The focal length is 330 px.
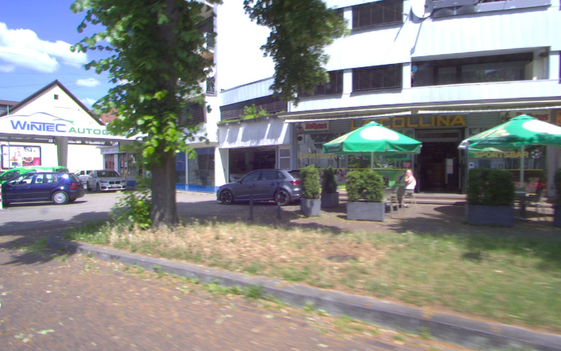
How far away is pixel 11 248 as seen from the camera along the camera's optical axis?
6.74 m

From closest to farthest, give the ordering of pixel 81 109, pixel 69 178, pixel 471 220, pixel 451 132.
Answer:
pixel 471 220 → pixel 451 132 → pixel 69 178 → pixel 81 109

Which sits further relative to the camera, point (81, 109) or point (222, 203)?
point (81, 109)

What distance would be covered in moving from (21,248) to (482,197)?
33.0 feet

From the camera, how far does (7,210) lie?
13295 mm

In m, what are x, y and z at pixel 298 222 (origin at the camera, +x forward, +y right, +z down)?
(9.29, 0.52, 1.25)

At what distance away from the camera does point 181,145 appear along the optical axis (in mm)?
5588

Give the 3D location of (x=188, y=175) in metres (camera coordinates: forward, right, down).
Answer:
(23.14, -6.23, -0.02)

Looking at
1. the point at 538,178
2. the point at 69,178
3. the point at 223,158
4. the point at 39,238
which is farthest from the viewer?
the point at 223,158

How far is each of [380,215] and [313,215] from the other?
6.51ft

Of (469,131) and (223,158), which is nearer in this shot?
(469,131)

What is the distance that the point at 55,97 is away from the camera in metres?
45.8

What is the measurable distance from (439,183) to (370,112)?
224 inches

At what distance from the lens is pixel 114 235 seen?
19.8 ft

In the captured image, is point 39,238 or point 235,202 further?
point 235,202

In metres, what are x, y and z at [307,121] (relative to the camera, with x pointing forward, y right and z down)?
(14.45, 1.18, -2.25)

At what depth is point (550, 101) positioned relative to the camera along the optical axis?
11.0 meters

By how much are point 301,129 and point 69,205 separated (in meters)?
10.7

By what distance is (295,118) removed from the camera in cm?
1506

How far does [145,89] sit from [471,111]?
11.1 m

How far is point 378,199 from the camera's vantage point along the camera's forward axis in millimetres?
8948

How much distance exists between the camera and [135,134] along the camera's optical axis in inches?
250

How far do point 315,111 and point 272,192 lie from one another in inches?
152
